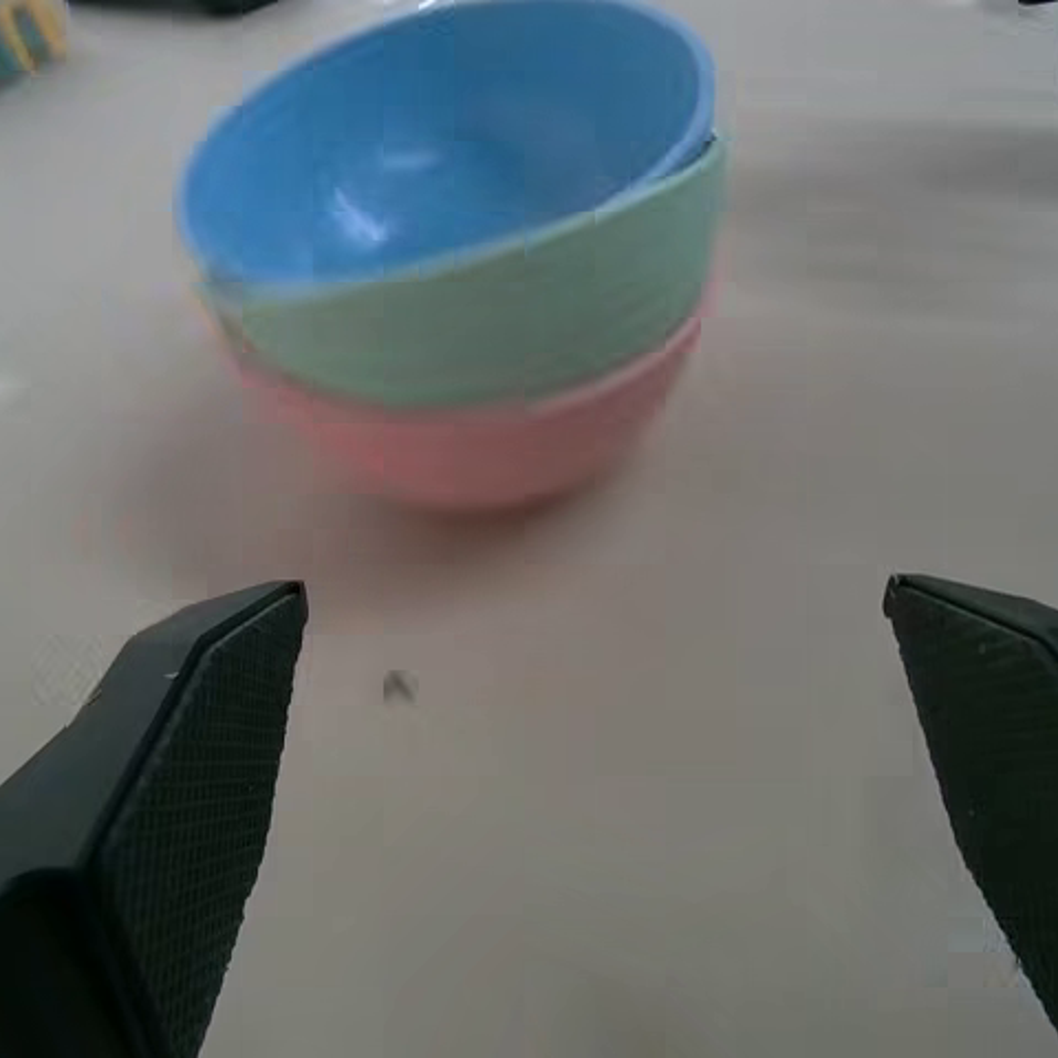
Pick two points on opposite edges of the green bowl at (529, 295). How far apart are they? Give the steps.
True size ≈ 10.3 cm
Edges: (271, 369), (710, 245)
Size in pixels = √((710 - 271)² + (369 - 245)²) = 456 px
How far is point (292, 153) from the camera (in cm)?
24.9
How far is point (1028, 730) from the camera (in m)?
0.07
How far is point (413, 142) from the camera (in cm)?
26.5
